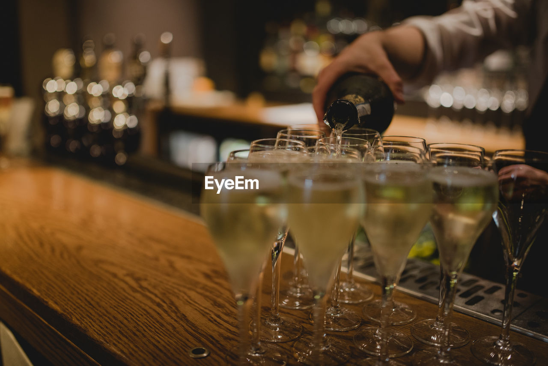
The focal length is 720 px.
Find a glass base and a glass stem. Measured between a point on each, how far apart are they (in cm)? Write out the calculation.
Glass base: pixel (373, 344), depth ≈ 75.0 cm
Glass stem: pixel (276, 279), depth ≈ 79.9 cm
Difference in the image plane ≈ 11.9 cm
Depth difference = 79.9 - 75.0 = 4.9 cm
Straight-line distance = sqrt(difference in the image plane^2 + depth difference^2) = sqrt(11.9^2 + 4.9^2) = 12.9 cm
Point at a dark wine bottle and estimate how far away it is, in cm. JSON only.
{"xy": [359, 103], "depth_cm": 88.4}
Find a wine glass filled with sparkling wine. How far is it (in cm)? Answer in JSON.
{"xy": [437, 324], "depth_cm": 77.5}
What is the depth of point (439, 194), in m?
0.669
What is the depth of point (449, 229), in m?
0.676
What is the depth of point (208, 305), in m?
0.831
